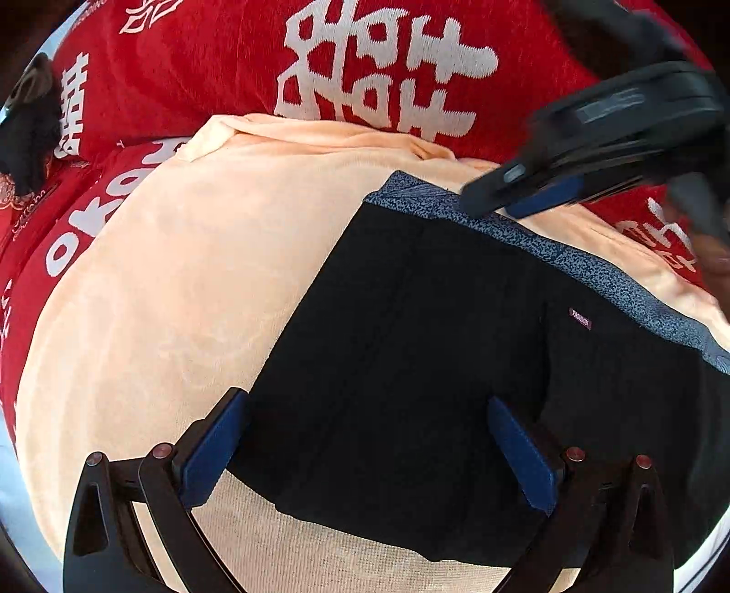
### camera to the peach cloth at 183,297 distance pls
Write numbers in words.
Fourteen centimetres.

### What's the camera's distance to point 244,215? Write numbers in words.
Eighteen centimetres.

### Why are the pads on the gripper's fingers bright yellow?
They aren't yellow; they're blue.

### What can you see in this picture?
A dark folded garment with a patterned blue-grey band lies on a peach cloth, with red fabric bearing white characters behind it and gripper parts in the foreground and at the right.

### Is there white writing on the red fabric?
Yes, there is.

